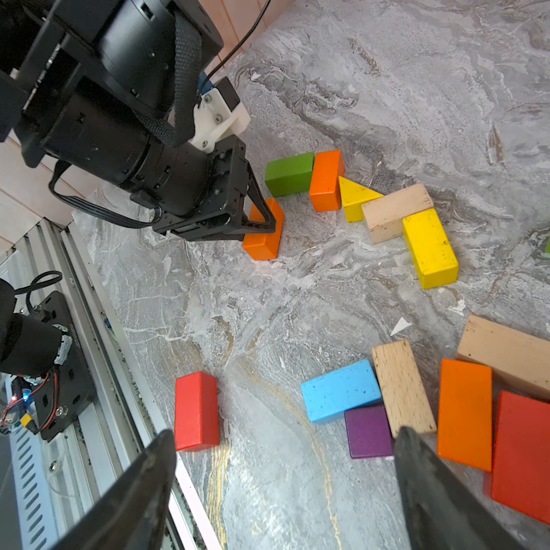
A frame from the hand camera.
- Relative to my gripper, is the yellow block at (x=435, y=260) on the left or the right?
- right
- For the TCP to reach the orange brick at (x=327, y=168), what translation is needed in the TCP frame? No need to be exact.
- 4 centimetres to the right, 3 centimetres up, 29 centimetres forward
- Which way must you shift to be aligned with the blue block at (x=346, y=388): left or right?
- right
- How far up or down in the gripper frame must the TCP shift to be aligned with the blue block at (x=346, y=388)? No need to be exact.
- 9 centimetres down
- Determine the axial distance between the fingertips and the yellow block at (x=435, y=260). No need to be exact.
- 17 centimetres
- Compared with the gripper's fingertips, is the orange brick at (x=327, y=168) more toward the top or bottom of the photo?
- top
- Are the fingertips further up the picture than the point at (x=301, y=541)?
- yes
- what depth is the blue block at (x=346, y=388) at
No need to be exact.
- 23 centimetres
